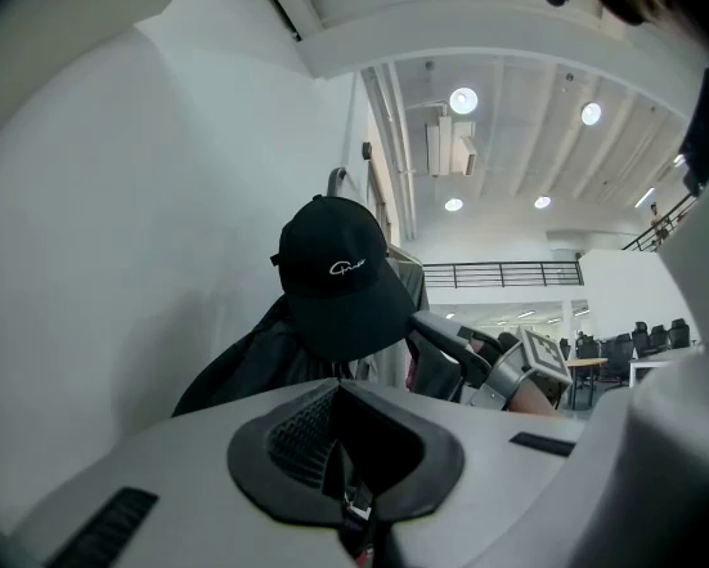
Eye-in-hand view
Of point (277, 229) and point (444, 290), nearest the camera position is point (277, 229).
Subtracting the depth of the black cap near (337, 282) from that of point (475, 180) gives 456 centimeters.
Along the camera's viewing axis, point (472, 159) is 330 centimeters out.
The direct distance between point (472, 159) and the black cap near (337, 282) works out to 468 centimeters.
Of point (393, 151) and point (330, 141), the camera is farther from point (393, 151).
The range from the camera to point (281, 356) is 22 centimeters.
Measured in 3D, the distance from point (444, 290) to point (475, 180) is 332 centimeters.
